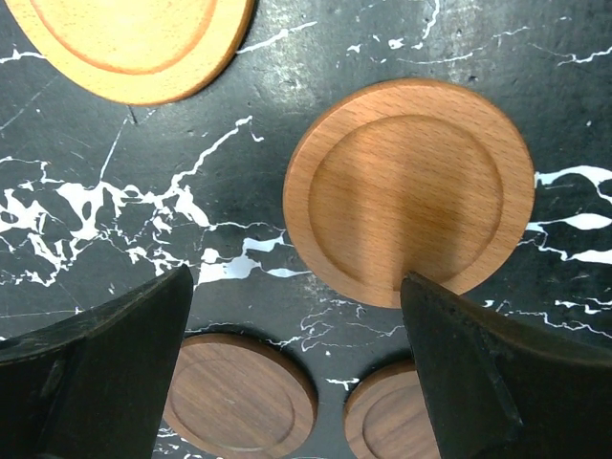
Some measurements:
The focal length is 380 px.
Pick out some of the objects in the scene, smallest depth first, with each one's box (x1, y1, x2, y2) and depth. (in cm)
round wooden coaster: [7, 0, 254, 105]; 13.0 cm
round wooden coaster: [283, 79, 535, 308]; 13.2 cm
round wooden coaster: [344, 362, 440, 459]; 18.5 cm
round wooden coaster: [164, 334, 317, 459]; 19.5 cm

